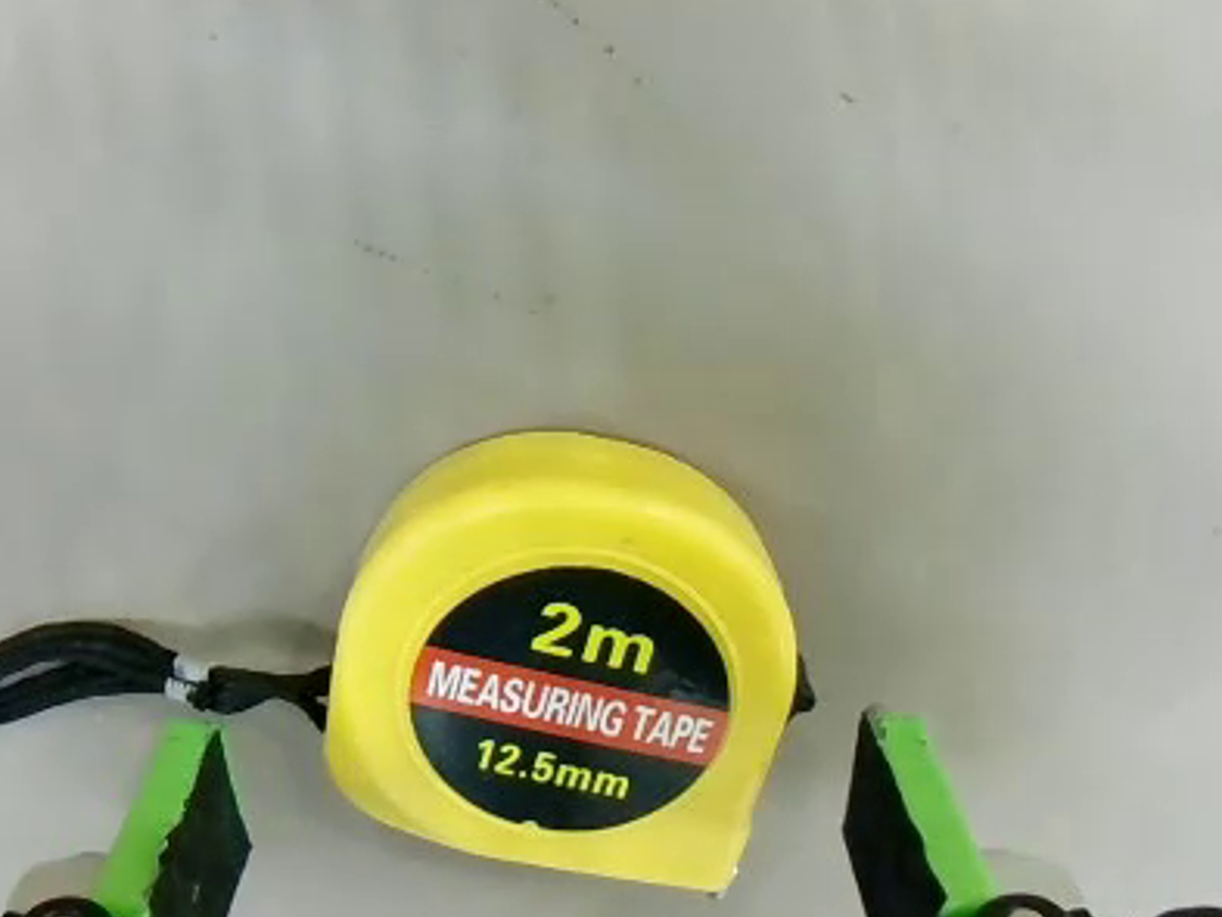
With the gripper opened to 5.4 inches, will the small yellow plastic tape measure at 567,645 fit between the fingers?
yes
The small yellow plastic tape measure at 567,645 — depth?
approx. 5.2 inches
